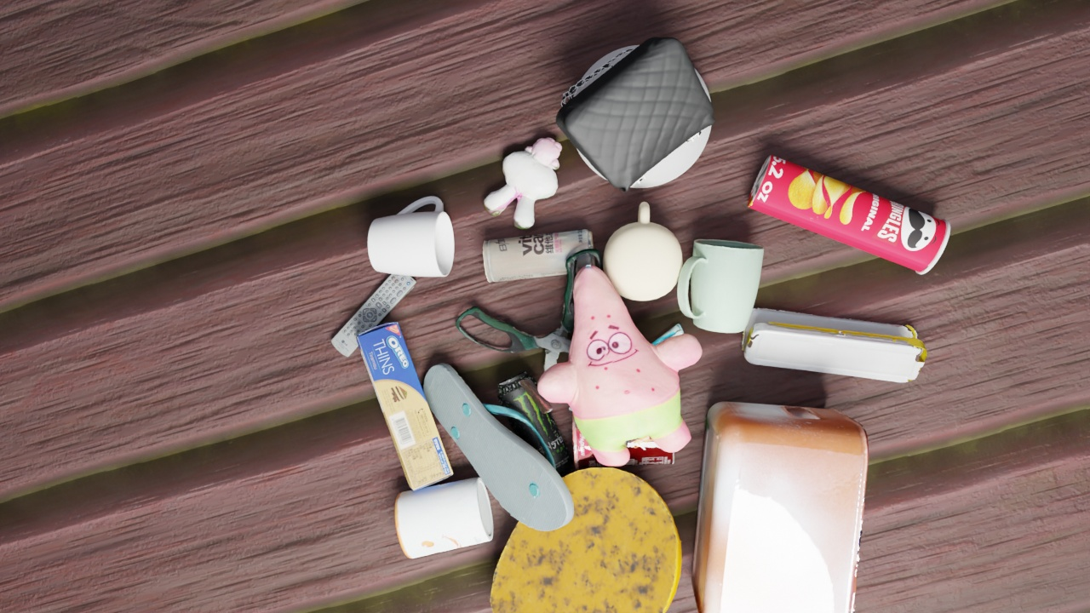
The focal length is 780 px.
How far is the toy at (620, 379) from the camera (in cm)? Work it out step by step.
Edge pixels: (583, 268), (678, 451)
Actual size across the line of sight ≈ 23.7 cm
Apparent size = √((678 - 583)² + (451 - 268)²) = 206 px
Depth = focal length · actual size / apparent size = 780 · 23.7 / 206 = 89.7 cm
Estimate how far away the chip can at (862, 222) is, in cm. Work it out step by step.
Edge pixels: (755, 180), (943, 253)
Actual size across the line of sight ≈ 24.2 cm
Apparent size = √((943 - 755)² + (253 - 180)²) = 202 px
Depth = focal length · actual size / apparent size = 780 · 24.2 / 202 = 93.4 cm
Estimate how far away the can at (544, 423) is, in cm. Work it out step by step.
Edge pixels: (507, 378), (565, 474)
Actual size across the line of sight ≈ 14.0 cm
Apparent size = √((565 - 507)² + (474 - 378)²) = 112 px
Depth = focal length · actual size / apparent size = 780 · 14.0 / 112 = 97.5 cm
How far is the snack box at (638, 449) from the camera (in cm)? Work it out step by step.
Edge pixels: (573, 454), (672, 454)
Actual size across the line of sight ≈ 12.3 cm
Apparent size = 672 - 573 = 99 px
Depth = focal length · actual size / apparent size = 780 · 12.3 / 99 = 96.9 cm
